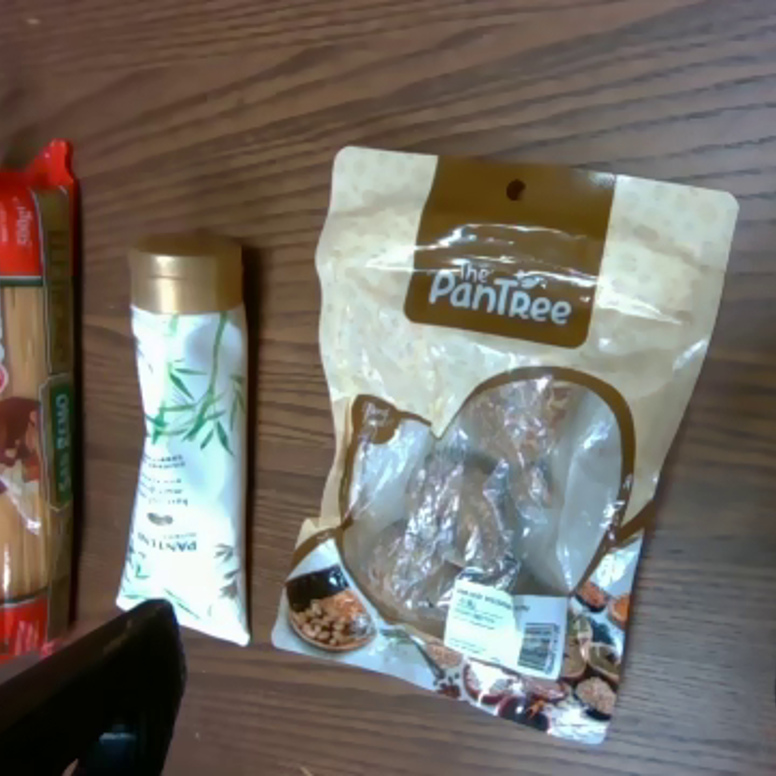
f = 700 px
If this photo were mirrored horizontally, would the gold cap located at column 184, row 266 appear to the left or right of the brown PanTree pouch? Answer in JSON. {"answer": "right"}
Reading the scene left to right like a line of text, which comes first, the gold cap located at column 184, row 266 or the brown PanTree pouch? Answer in JSON. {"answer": "the gold cap"}
